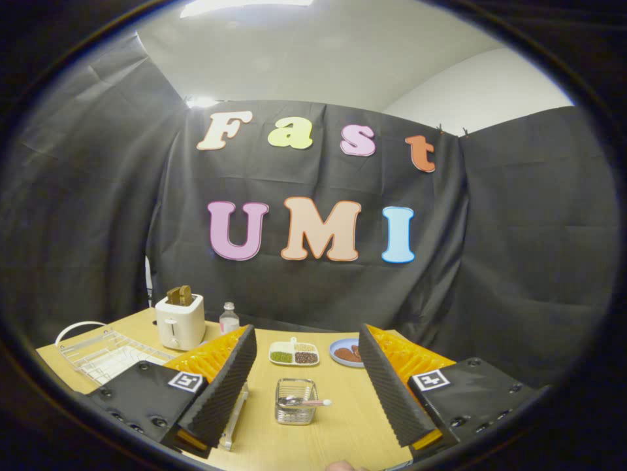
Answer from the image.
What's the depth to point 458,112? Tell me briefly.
About 1.051 m from the camera.
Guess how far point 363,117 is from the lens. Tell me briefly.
Roughly 1.097 m.
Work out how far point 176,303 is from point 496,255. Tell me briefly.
I'd say 1.298 m.
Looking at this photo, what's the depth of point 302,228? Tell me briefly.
I'd say 0.964 m.
